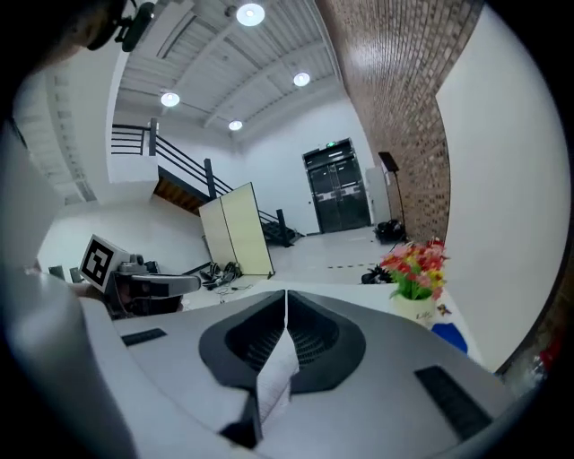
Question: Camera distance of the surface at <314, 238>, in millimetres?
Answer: Approximately 4996 mm.

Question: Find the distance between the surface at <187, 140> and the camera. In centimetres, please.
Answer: Roughly 384.3 cm from the viewpoint.

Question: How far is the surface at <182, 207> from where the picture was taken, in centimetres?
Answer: Roughly 371.1 cm from the viewpoint.

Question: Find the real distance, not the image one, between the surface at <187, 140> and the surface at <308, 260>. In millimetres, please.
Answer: They're about 5841 mm apart.

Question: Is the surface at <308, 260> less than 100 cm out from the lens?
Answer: No.

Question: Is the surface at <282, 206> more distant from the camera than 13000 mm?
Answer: No.

